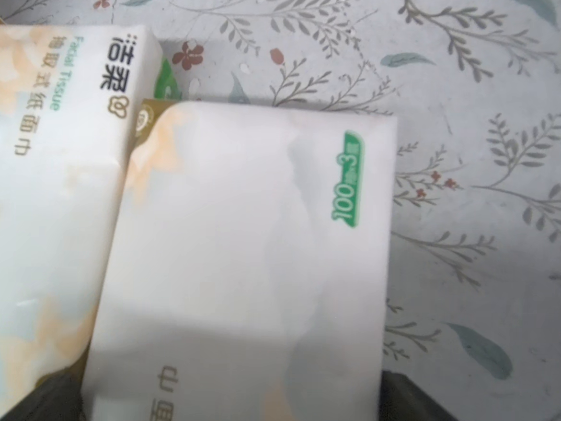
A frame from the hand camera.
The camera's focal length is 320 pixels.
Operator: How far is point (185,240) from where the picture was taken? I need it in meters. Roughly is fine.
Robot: 0.09 meters.
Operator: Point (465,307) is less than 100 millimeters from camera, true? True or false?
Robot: False.
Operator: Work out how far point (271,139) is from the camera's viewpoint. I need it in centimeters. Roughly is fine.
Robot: 10 centimeters.
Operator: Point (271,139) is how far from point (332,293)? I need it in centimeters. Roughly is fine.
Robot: 5 centimeters.
